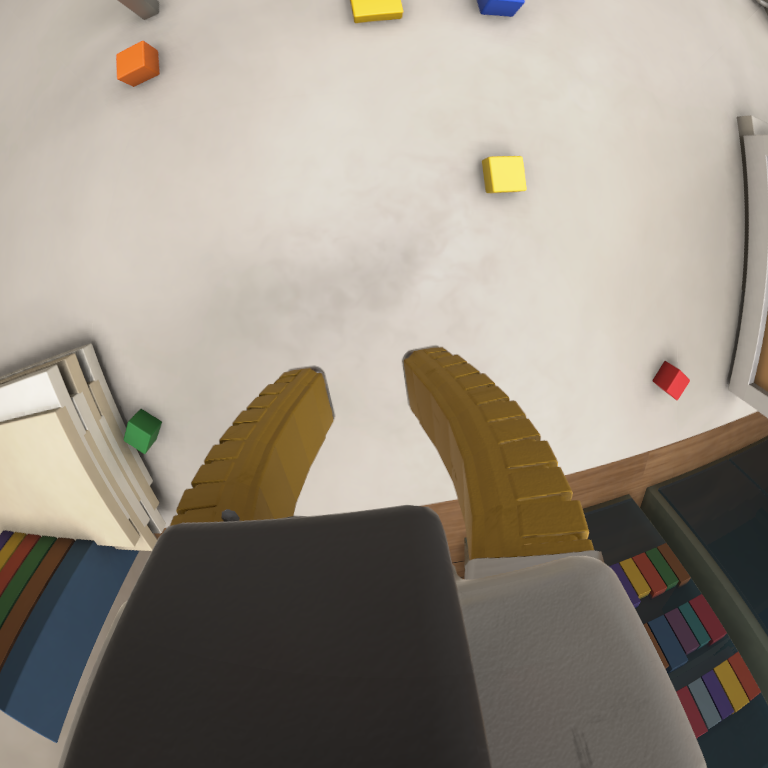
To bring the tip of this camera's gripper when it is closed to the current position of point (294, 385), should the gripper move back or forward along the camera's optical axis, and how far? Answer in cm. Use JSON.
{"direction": "back", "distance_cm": 2.2}

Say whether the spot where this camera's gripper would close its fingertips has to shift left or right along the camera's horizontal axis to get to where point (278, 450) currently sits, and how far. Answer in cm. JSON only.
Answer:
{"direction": "left", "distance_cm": 2.6}

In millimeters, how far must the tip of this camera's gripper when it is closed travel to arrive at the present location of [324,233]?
217

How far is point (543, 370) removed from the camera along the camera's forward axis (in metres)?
0.397

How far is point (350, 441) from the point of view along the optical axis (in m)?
0.422

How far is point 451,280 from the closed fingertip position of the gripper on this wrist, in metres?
0.222

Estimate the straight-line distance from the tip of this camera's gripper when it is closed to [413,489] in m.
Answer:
0.320

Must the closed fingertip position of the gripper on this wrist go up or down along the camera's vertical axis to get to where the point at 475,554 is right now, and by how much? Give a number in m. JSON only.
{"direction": "down", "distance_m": 0.030}

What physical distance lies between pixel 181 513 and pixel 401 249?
307 mm

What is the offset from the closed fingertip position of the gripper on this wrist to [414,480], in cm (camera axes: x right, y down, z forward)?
(4.5, 11.7, 28.2)

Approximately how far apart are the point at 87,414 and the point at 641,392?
679mm

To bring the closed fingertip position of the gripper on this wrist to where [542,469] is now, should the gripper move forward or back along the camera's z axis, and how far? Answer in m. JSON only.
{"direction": "back", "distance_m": 0.090}

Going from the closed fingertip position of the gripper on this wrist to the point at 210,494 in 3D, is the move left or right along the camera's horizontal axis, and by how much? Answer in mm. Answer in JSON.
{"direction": "left", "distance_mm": 38}

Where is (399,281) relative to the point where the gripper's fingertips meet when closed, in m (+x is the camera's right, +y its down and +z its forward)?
(0.022, -0.101, 0.180)

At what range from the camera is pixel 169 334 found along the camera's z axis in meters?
0.357

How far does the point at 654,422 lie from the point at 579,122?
409mm

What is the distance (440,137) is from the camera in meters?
0.292

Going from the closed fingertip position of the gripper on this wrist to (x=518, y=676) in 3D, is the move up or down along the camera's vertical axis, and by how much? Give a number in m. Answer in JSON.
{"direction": "down", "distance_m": 0.031}

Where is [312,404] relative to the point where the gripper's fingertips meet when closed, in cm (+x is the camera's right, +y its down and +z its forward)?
(-2.1, 0.6, -2.0)

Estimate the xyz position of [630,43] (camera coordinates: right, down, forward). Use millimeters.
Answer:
(281, -389, 230)
